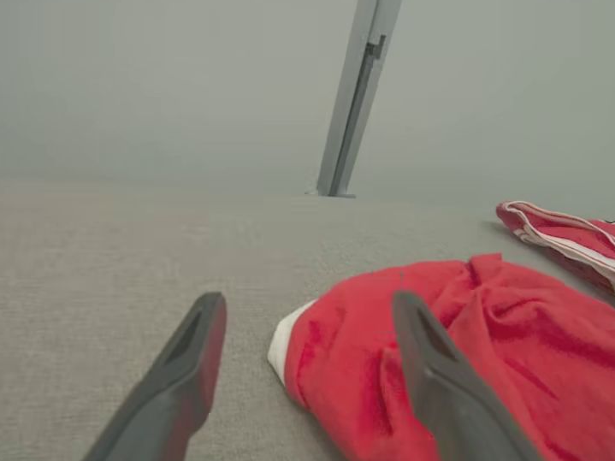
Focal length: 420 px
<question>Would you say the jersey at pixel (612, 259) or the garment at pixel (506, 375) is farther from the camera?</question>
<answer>The jersey</answer>
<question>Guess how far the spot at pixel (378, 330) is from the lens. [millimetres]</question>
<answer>216 mm</answer>
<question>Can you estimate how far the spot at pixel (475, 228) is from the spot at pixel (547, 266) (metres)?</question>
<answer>0.082 m</answer>
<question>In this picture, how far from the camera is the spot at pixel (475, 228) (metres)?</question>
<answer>0.452 m</answer>
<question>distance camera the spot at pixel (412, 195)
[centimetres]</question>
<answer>86.5 cm</answer>
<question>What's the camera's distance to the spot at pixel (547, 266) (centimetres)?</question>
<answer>39.5 cm</answer>
